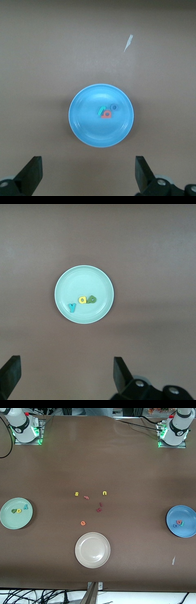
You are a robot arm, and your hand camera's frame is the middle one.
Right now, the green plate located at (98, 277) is 40.3 cm from the gripper tips.
